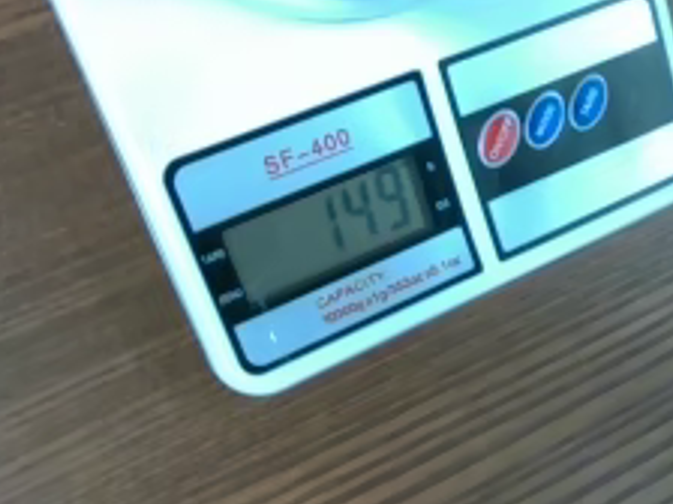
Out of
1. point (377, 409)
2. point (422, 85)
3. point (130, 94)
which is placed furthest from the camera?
point (377, 409)

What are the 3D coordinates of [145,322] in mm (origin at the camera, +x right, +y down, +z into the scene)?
(-46, 18, 251)

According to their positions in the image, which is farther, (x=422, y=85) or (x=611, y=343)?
(x=611, y=343)

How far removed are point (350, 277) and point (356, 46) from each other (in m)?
0.057

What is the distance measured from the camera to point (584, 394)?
285 mm

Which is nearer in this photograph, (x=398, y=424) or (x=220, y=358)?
(x=220, y=358)

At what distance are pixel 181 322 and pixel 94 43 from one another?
71 mm

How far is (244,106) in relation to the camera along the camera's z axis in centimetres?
23.4

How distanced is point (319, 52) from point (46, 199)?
0.074 metres

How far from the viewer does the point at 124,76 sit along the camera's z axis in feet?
0.740

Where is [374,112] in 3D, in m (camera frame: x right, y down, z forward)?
(0.010, -0.034, 0.243)

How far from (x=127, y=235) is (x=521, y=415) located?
0.120 metres

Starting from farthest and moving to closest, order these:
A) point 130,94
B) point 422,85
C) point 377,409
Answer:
point 377,409, point 422,85, point 130,94

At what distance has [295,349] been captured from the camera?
24.6cm

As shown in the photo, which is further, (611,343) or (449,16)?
(611,343)

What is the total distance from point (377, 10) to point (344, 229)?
5.4 cm

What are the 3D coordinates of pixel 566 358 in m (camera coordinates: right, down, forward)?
(0.068, 0.032, 0.283)

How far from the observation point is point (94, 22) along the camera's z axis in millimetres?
223

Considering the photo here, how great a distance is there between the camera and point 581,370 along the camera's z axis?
28.4 cm

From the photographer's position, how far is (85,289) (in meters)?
0.247

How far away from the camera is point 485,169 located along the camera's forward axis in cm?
25.5

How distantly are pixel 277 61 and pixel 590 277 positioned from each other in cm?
11.4

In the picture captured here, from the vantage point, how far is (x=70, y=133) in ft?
0.806
